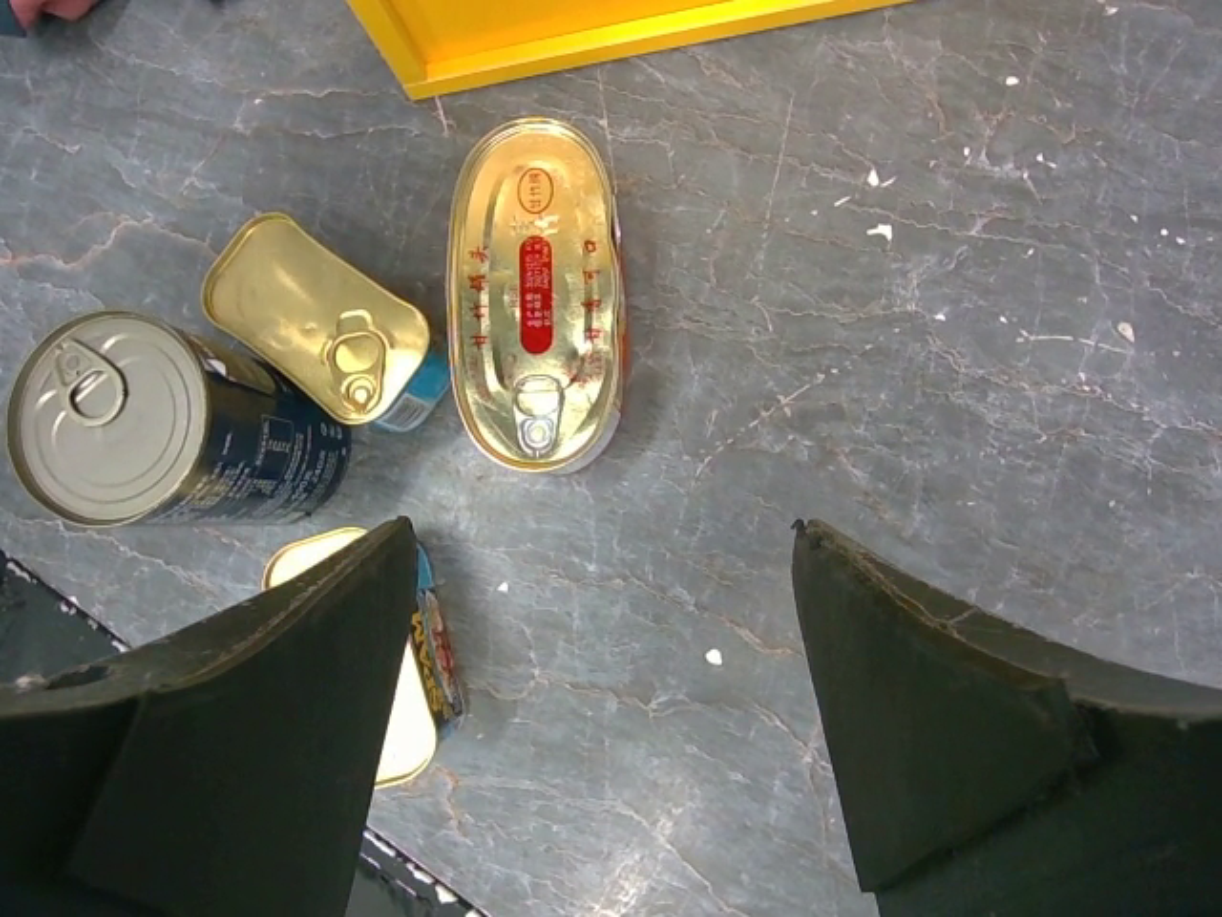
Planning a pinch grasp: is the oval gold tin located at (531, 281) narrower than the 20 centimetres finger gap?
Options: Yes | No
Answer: Yes
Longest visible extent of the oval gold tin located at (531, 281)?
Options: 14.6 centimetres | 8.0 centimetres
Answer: 14.6 centimetres
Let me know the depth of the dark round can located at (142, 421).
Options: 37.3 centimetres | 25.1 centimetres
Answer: 25.1 centimetres
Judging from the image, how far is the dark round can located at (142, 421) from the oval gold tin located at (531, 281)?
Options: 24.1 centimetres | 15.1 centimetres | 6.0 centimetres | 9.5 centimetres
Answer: 15.1 centimetres
